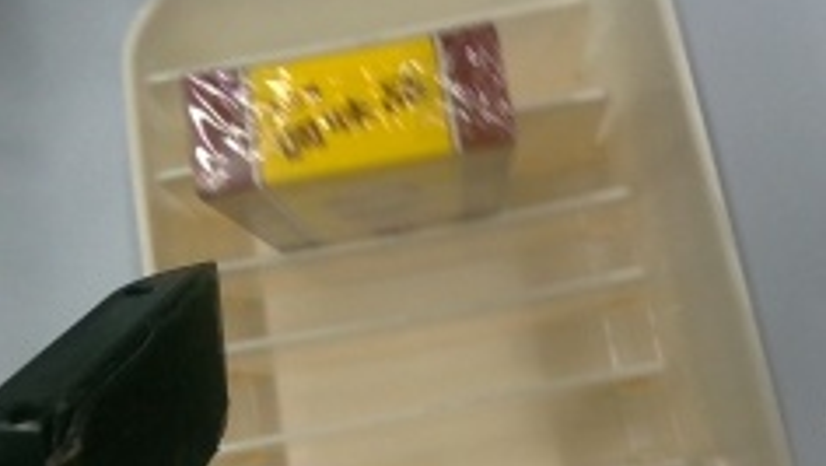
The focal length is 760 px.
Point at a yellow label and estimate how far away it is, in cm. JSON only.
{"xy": [348, 106], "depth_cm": 13.7}
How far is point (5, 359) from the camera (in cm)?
25.9
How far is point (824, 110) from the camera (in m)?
0.270
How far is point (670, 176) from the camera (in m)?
0.181
